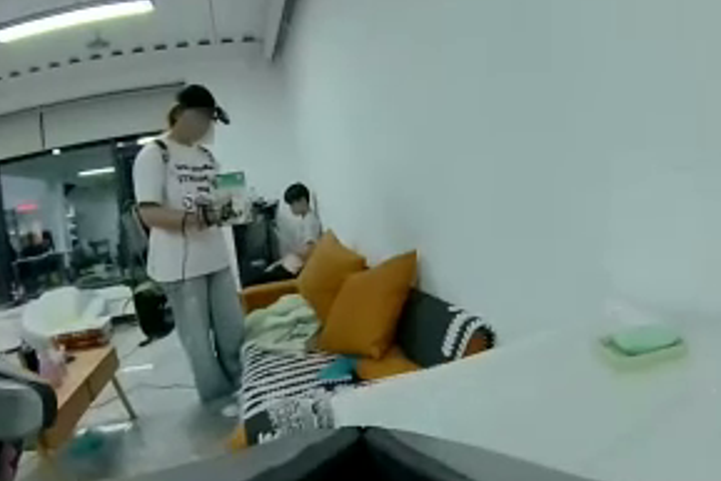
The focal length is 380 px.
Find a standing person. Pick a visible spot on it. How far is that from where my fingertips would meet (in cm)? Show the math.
Where the fingertips would meet: pixel (343, 420), depth ≈ 10.7 cm
Standing person: pixel (190, 238), depth ≈ 168.7 cm
Ahead = object depth - fingertip depth = 168.7 - 10.7 = 158.0 cm
Right of the fingertips ≈ -82.2 cm
Down from the fingertips ≈ -7.7 cm
Straight-line distance = √(ahead² + right² + down²) = √(158.0² + (-82.2)² + (-7.7)²) = 178.3 cm
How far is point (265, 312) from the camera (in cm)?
205.3
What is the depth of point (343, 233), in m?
2.280
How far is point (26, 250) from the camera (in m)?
3.538
